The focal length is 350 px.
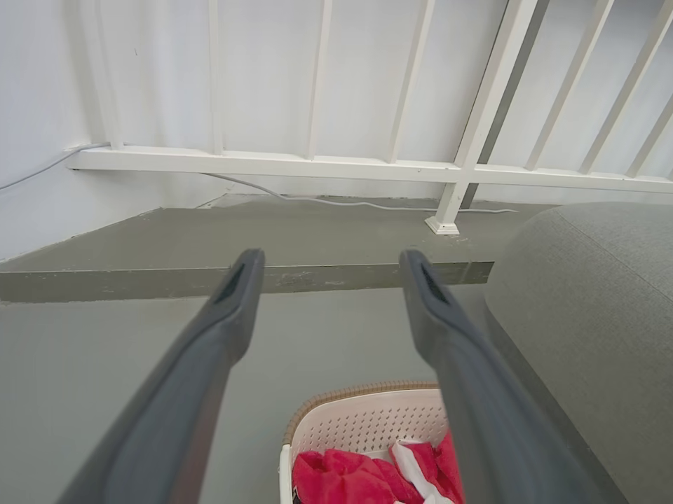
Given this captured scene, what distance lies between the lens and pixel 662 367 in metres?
0.389

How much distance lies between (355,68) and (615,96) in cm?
73.7

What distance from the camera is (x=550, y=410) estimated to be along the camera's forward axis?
51.9 cm

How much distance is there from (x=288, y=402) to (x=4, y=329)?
0.527m

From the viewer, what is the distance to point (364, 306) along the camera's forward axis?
76.3cm

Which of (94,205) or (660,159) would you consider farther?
(660,159)

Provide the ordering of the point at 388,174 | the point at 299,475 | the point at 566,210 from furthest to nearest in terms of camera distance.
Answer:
1. the point at 388,174
2. the point at 566,210
3. the point at 299,475

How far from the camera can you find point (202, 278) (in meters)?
0.685

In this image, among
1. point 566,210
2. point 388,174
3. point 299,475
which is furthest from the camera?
point 388,174

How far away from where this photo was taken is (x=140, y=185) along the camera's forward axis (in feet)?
2.509

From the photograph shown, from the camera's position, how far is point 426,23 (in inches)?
24.82

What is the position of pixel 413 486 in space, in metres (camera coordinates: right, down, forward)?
(0.097, 0.298, 0.438)

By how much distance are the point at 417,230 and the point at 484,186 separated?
366 mm

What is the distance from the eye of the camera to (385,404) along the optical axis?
46.2 cm

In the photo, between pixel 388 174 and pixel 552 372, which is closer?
pixel 552 372

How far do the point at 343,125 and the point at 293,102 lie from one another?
15.9cm

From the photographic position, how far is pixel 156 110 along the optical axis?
71.6 centimetres

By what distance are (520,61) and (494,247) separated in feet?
1.672

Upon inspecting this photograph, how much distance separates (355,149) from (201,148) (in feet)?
1.434

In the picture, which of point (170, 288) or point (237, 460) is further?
point (170, 288)

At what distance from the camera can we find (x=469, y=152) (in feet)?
2.719

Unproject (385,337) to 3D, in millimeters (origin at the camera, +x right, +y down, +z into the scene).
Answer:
(98, 172, 703)

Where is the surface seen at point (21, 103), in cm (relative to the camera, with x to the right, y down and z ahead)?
(-51.7, -24.4, 50.5)
